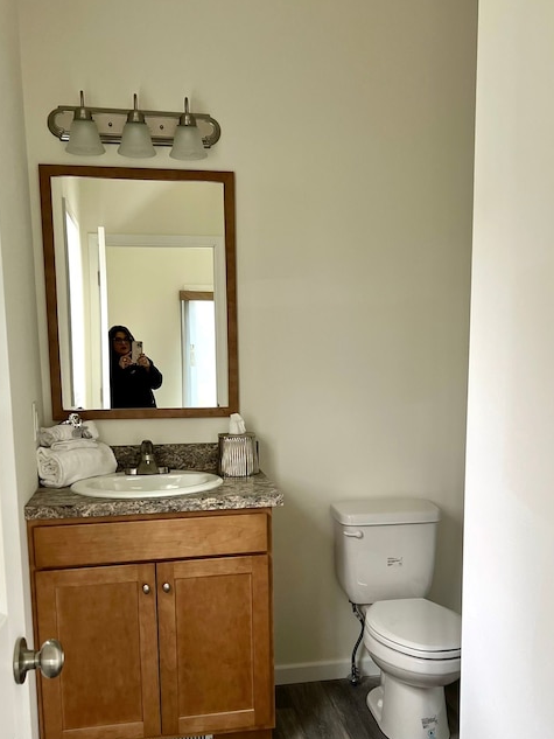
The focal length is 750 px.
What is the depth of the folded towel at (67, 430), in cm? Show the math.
Edges: (38, 437), (97, 429)
True size ≈ 21.1 cm
Apparent size = √((97 − 38)² + (437 − 429)²) = 60 px
Distance = focal length × true size / apparent size = 750 × 21.1 / 60 = 263.8 cm
